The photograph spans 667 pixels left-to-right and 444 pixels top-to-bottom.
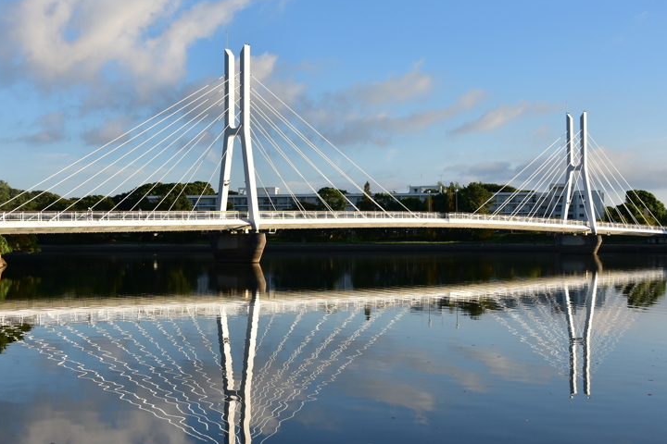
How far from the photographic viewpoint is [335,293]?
35495 mm

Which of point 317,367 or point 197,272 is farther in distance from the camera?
point 197,272

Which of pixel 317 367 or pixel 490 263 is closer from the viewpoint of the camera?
pixel 317 367

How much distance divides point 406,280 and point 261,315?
19473 millimetres

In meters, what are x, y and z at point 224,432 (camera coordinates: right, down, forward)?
(-1.69, 3.28, 10.99)

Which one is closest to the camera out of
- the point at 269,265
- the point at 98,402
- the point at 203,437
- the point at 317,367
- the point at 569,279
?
the point at 203,437

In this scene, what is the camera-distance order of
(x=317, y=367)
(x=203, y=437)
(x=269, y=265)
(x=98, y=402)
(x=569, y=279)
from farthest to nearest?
(x=269, y=265)
(x=569, y=279)
(x=317, y=367)
(x=98, y=402)
(x=203, y=437)

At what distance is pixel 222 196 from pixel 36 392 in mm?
39473

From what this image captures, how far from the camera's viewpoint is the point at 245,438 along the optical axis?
10667 mm

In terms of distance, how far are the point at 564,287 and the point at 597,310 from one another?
39.7 ft

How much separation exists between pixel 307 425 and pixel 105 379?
5653mm

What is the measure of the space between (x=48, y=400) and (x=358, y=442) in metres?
6.11

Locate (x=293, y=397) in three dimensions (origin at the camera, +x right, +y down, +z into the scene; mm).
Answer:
(-758, 3289, 13261)

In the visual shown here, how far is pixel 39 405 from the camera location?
41.2 feet

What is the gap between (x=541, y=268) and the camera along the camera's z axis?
58.5 m

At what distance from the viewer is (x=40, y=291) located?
35.6 metres

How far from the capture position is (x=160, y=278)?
45.4 metres

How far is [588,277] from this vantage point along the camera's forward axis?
48.9m

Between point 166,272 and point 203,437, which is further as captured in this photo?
point 166,272

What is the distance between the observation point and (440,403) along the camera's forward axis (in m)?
12.8

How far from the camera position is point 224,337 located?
67.8ft

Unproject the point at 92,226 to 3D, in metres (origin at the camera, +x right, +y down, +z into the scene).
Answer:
(-15.89, 0.28, 46.03)

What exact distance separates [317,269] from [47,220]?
21.0 metres
